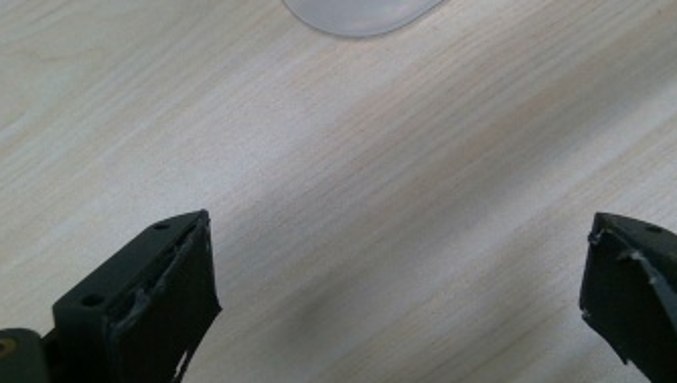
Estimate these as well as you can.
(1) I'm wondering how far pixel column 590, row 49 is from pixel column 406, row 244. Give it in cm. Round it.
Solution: around 8 cm
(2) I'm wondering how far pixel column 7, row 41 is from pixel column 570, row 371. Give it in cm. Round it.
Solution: around 21 cm
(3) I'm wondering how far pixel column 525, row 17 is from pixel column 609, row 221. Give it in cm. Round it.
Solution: around 8 cm
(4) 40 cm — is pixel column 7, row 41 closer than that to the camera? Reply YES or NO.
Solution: YES
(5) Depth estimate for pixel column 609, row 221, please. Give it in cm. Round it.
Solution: around 8 cm
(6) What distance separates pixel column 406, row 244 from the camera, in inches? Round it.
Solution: around 5 in
